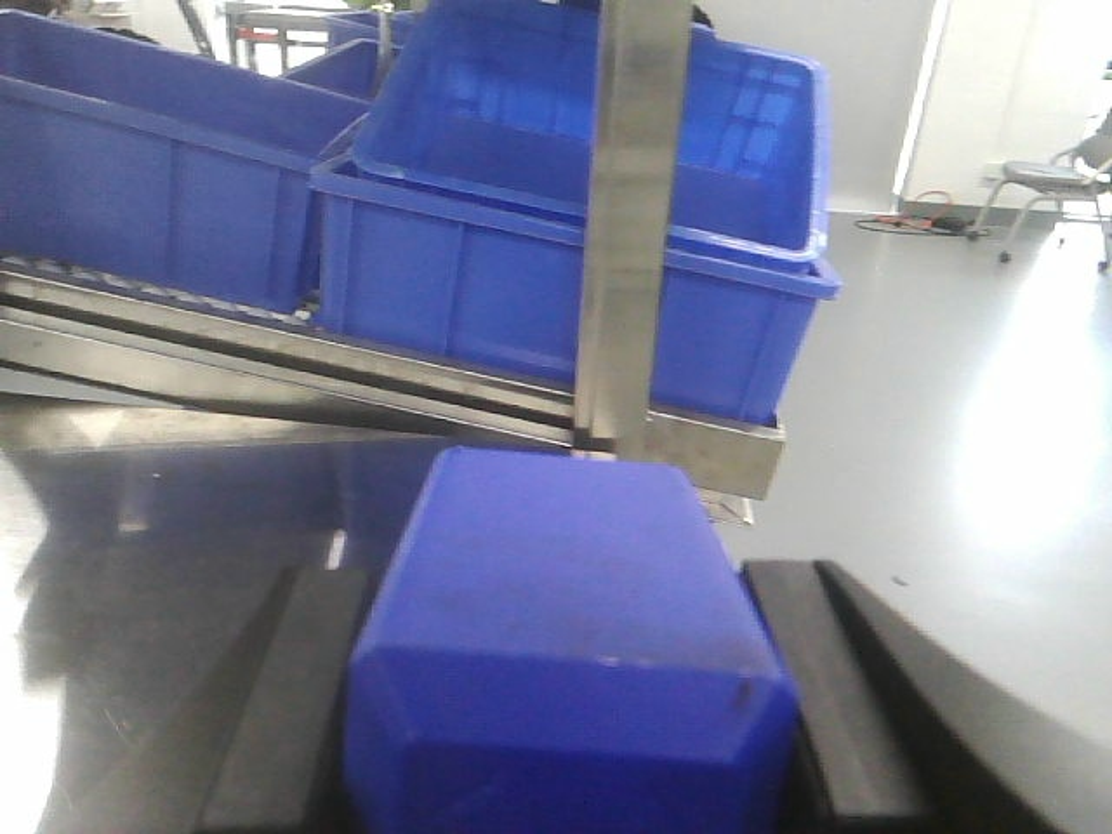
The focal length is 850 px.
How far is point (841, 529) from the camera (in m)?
1.951
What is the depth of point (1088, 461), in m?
2.268
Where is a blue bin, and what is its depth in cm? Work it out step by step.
Position in the image: (565, 669)
Edges: (358, 641), (768, 641)
Size in pixels = 768 - 358 = 410 px
Physical size ≈ 3.9 cm
Distance = focal length · physical size / size in pixels = 850 · 3.9 / 410 = 8.1 cm
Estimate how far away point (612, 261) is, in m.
0.676
